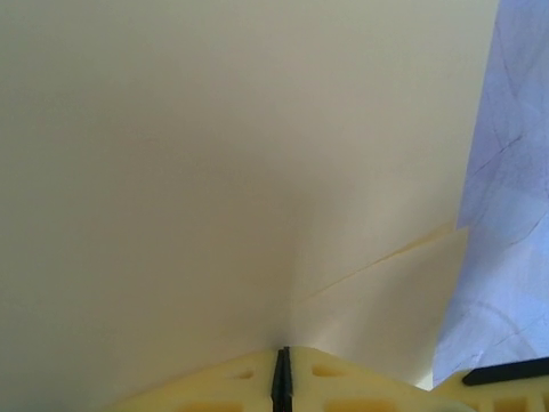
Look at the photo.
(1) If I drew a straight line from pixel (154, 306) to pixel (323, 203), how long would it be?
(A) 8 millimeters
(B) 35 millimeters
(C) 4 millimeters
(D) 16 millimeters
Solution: B
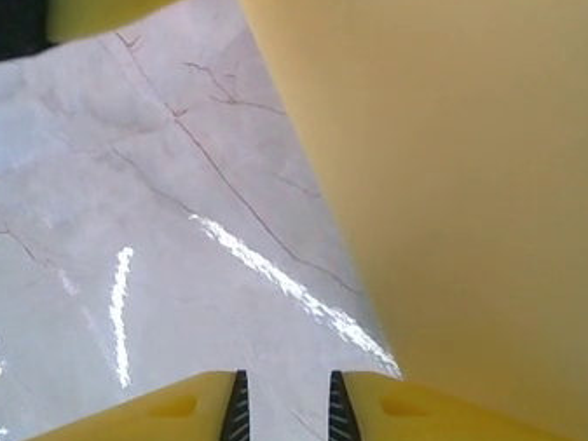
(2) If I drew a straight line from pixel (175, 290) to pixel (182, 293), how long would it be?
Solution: 2 millimeters
